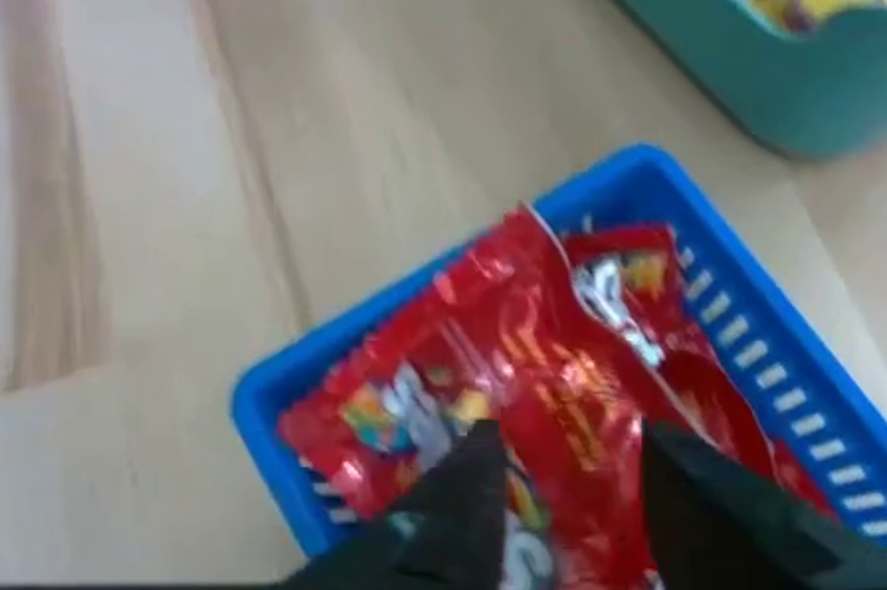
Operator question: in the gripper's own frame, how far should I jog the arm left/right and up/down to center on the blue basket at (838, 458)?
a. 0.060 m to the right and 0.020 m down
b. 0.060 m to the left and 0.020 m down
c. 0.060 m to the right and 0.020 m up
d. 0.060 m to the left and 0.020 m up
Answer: a
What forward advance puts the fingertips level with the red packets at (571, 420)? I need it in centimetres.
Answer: 1.6 cm
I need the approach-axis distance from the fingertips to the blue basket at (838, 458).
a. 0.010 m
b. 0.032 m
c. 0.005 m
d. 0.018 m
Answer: b
